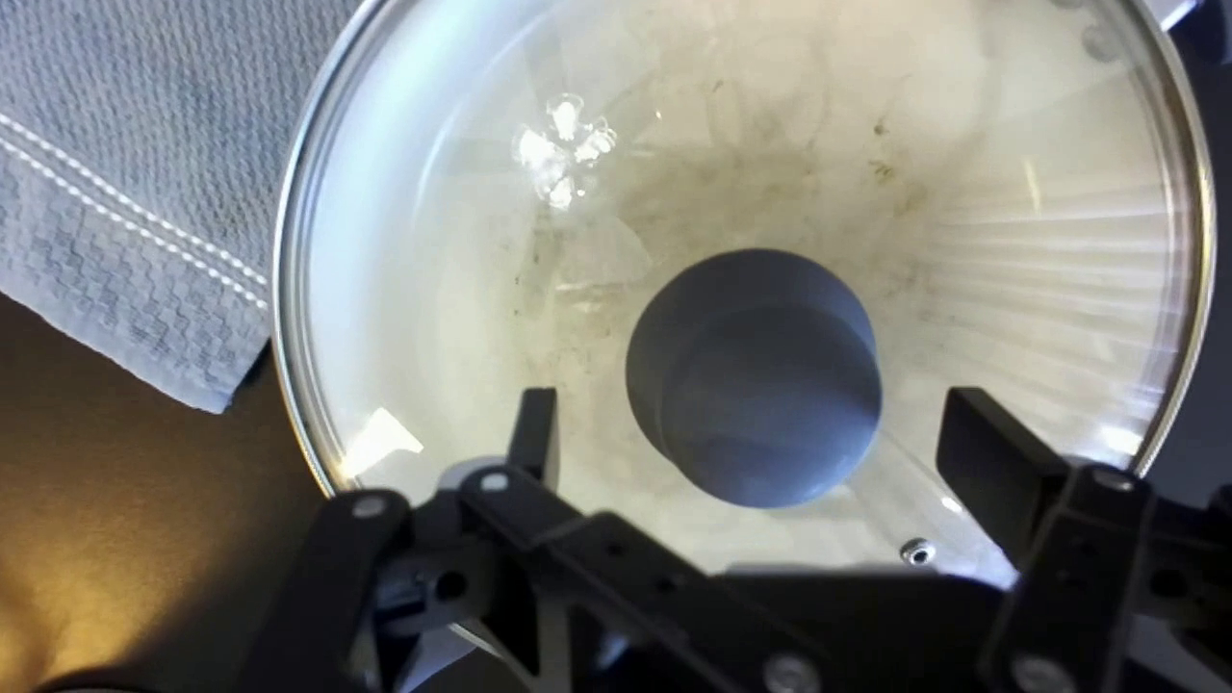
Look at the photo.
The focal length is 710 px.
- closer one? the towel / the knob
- the knob
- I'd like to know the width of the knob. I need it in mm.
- 64 mm
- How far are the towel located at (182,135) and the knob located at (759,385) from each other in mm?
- 231 mm
